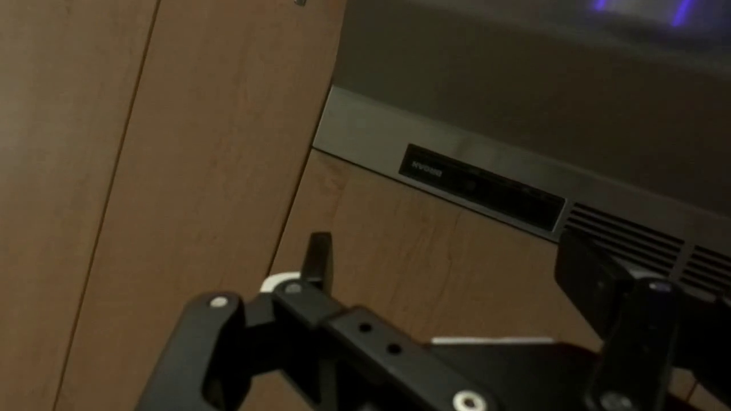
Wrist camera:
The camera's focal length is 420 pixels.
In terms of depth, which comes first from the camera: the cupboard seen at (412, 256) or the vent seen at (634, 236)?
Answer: The vent.
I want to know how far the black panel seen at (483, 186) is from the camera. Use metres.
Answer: 0.367 metres.
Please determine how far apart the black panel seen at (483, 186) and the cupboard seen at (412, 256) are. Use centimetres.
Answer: 9.3 centimetres.
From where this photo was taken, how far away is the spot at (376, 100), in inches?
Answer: 15.7 inches.
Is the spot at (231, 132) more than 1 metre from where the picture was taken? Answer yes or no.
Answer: No.
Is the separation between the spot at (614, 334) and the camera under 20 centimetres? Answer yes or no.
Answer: Yes.
